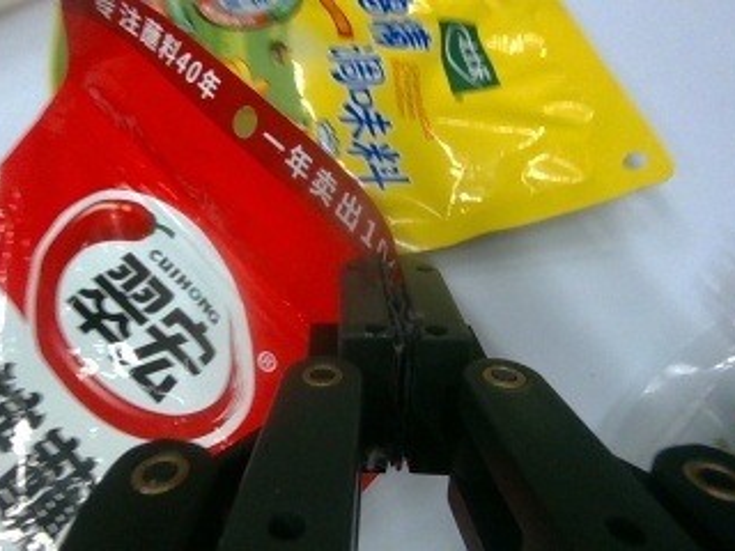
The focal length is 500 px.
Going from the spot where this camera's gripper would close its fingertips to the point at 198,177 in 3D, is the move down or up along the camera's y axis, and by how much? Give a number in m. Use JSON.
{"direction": "up", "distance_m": 0.037}

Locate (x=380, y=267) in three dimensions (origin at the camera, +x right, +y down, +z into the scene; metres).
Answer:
(0.003, -0.002, 0.107)

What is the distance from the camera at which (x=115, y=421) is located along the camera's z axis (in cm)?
14.1

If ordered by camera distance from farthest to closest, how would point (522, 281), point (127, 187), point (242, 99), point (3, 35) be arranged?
point (3, 35)
point (522, 281)
point (127, 187)
point (242, 99)

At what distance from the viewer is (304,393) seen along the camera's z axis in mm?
68

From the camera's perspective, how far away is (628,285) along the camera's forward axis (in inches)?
6.93

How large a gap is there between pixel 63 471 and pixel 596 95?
20.9 centimetres

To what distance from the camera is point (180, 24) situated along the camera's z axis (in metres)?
0.181

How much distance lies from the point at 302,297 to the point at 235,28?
10.9 cm

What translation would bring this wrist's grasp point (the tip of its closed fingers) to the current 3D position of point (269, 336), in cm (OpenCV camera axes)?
(-3.0, 1.1, 3.2)

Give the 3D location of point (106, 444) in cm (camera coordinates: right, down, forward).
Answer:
(-7.5, 4.9, 13.9)

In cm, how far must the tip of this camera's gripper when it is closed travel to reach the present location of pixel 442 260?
6.9

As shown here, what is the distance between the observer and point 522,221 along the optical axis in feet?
0.531

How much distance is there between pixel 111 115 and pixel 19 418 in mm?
100

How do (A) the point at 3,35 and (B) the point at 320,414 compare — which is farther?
(A) the point at 3,35

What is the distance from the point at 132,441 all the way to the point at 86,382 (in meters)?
0.023

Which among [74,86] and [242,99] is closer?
[242,99]

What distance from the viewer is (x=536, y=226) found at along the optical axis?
18.2 centimetres

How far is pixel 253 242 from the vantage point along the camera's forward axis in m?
0.151

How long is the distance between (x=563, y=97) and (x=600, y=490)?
163 millimetres

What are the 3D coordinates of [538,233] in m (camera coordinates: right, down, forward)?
(0.060, -0.015, 0.181)

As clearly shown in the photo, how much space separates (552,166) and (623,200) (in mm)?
38

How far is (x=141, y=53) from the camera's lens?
15.7cm

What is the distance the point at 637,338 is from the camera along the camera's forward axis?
0.557 ft

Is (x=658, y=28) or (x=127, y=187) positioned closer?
(x=127, y=187)

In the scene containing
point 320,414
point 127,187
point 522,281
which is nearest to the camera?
point 320,414

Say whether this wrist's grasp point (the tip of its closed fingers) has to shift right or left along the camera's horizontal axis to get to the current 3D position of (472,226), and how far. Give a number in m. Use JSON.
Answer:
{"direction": "right", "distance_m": 0.032}
